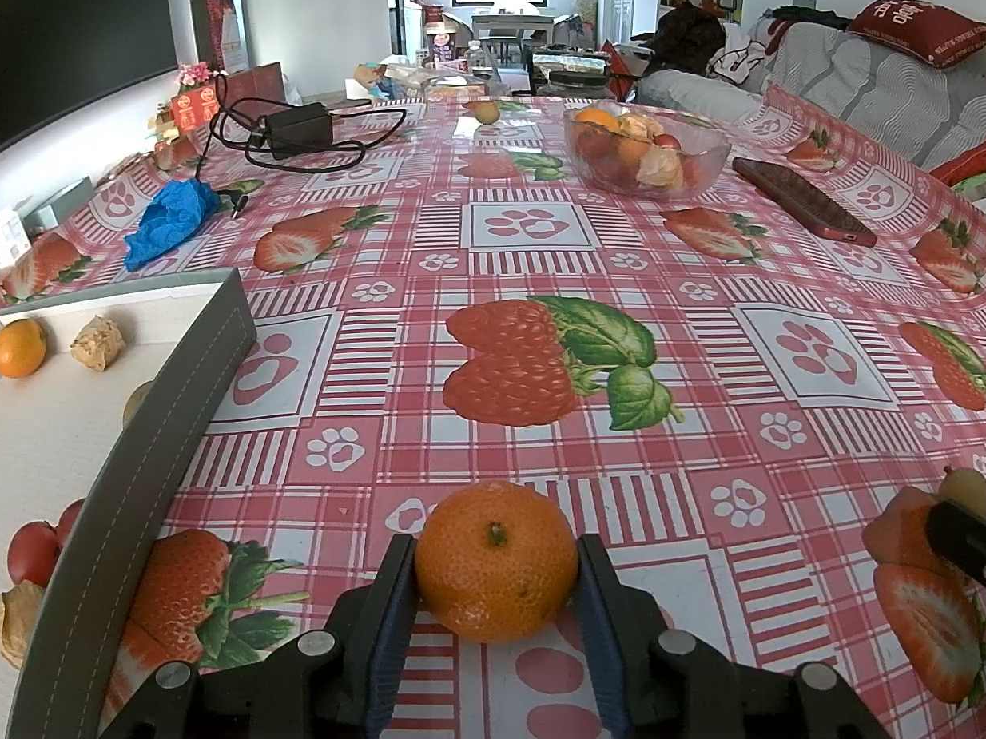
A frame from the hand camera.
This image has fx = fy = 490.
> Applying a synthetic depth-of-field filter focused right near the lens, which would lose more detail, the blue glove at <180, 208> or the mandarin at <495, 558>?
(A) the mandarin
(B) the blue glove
B
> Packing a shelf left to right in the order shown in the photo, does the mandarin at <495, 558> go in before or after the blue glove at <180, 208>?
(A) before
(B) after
B
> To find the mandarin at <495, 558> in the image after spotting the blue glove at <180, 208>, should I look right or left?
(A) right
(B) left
A
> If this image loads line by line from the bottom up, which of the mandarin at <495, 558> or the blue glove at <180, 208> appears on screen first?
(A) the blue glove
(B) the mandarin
B
